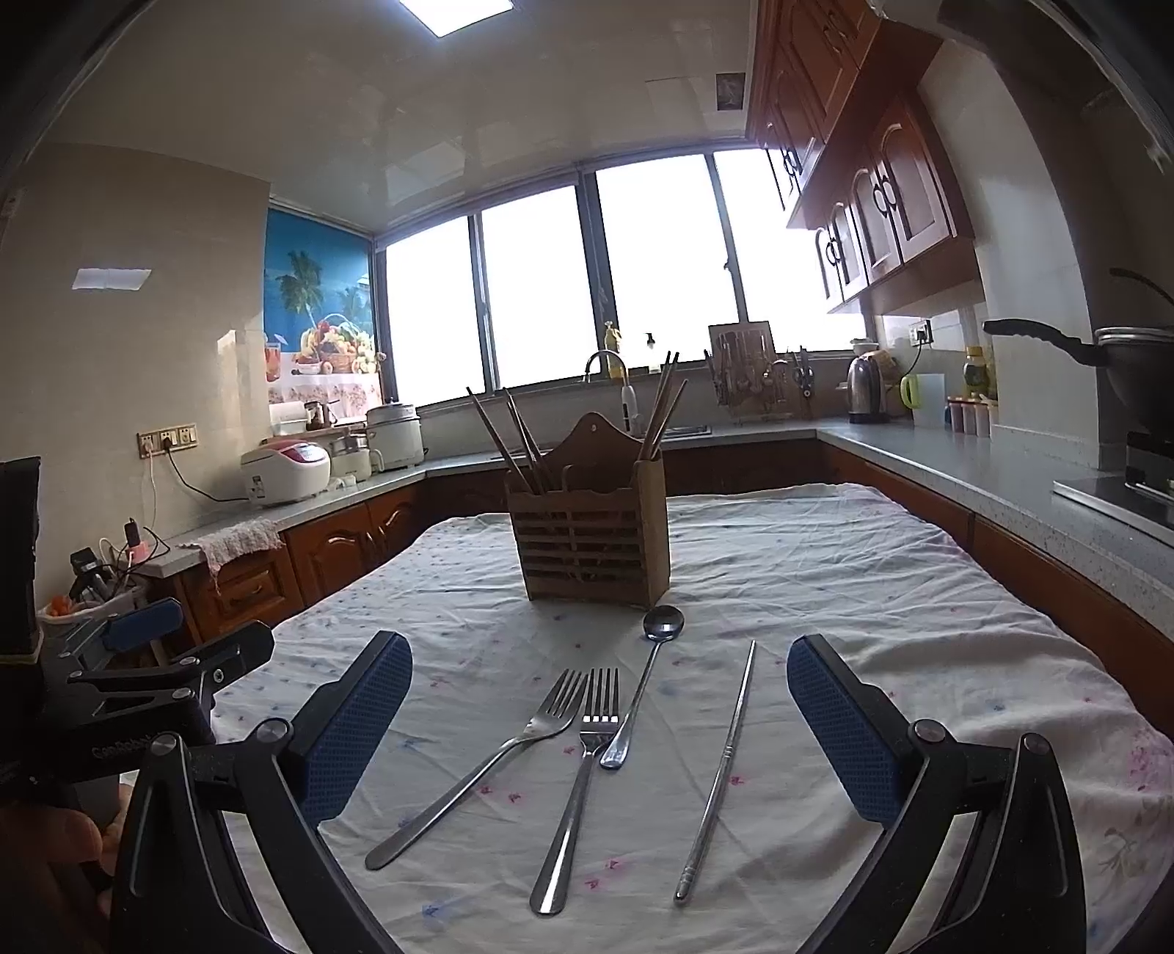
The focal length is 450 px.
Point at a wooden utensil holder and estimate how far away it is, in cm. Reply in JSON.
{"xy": [593, 538], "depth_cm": 42.4}
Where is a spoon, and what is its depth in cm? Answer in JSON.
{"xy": [662, 621], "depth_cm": 36.5}
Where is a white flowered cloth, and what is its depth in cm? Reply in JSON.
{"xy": [772, 568], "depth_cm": 45.4}
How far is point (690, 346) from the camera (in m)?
2.04
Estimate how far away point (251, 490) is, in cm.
125.2
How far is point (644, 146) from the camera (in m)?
1.79
